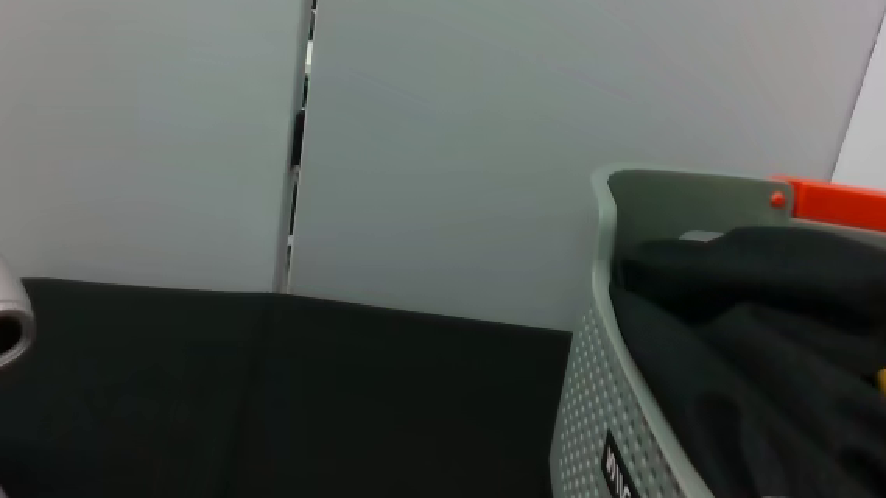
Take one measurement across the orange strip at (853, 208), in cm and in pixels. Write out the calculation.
Real size ≈ 2.3 cm
Endpoints: (851, 225), (857, 188)
Apparent size = √((857 − 851)² + (225 − 188)²) = 37 px
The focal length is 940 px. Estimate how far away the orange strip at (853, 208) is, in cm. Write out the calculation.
Distance from the camera = focal length × real size / apparent size = 940 × 2.3 / 37 = 58.4 cm
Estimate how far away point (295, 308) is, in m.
0.691
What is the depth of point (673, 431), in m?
0.364
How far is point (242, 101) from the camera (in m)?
0.659
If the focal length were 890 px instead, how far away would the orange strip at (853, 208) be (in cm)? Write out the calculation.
Distance from the camera = focal length × real size / apparent size = 890 × 2.3 / 37 = 55.3 cm
